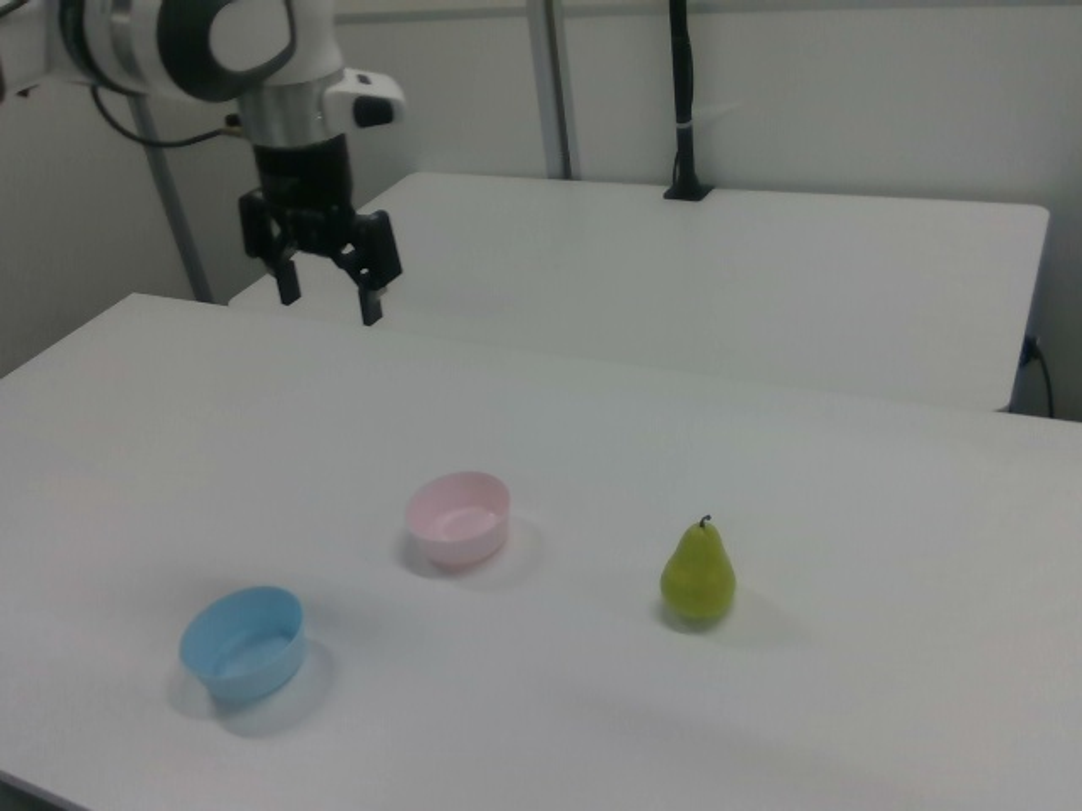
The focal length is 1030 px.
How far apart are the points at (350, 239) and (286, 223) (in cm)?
5.5
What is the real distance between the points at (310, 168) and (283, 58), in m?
0.101
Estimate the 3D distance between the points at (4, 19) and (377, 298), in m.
0.344
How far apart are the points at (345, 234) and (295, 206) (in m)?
0.048
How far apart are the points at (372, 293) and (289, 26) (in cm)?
23.6
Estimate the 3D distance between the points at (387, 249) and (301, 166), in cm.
9.8
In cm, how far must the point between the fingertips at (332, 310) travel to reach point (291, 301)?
4.4
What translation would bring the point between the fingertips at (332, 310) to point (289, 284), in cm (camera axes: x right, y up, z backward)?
-4.0, 2.4, -0.6
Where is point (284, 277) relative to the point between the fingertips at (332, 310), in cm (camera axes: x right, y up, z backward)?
-4.3, 2.9, 0.2
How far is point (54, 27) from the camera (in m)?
0.709
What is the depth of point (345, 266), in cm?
87.1
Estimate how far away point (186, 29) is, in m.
0.669
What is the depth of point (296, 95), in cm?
77.9
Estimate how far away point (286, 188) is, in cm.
82.6
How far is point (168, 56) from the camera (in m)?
0.674
